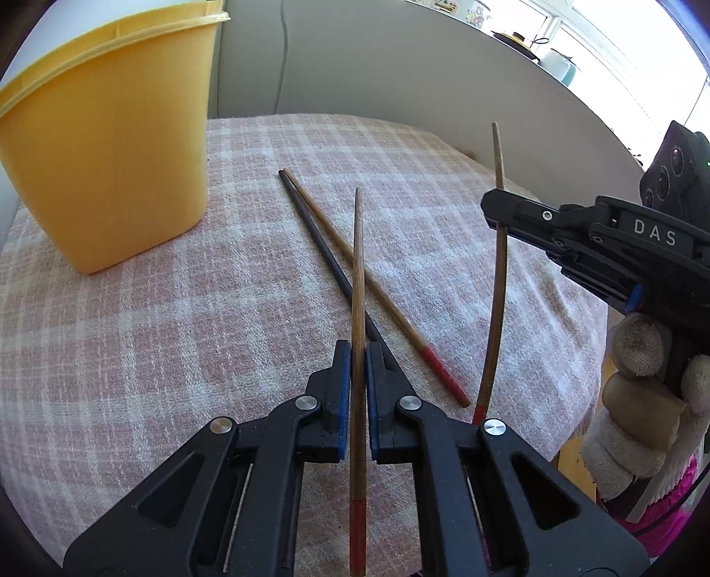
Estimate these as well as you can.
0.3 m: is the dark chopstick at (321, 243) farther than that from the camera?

no

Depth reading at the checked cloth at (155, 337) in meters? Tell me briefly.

Depth: 0.118 m.

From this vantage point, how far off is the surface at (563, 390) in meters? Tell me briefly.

0.170 m.

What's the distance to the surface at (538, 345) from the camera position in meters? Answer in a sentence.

I'd estimate 0.188 m.

